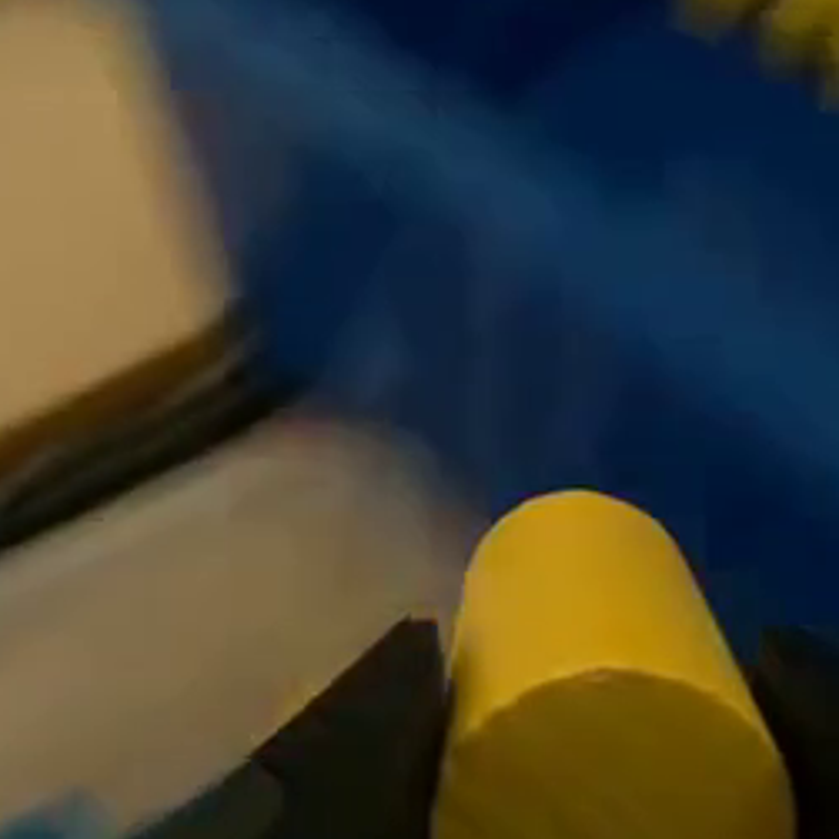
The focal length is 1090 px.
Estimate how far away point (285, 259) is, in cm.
31.6
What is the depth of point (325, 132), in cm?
22.3
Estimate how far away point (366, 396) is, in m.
0.357
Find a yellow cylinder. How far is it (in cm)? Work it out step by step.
Pixel: (613, 813)
Edge pixels: (454, 728), (779, 766)
Apparent size = sqrt((779 - 454)^2 + (766 - 728)^2) = 327 px
Real size: about 2.6 cm
Depth = focal length * real size / apparent size = 1090 * 2.6 / 327 = 8.7 cm
